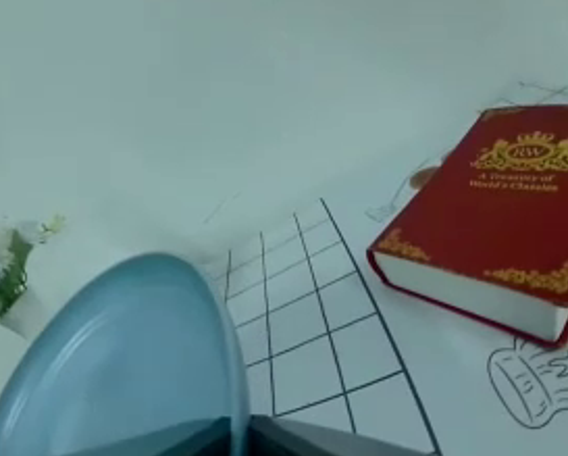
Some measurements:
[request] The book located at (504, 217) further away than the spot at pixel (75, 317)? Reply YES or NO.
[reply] YES
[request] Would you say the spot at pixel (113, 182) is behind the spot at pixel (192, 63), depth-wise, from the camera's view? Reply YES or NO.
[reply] YES
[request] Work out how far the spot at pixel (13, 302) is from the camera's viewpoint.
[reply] 246 millimeters
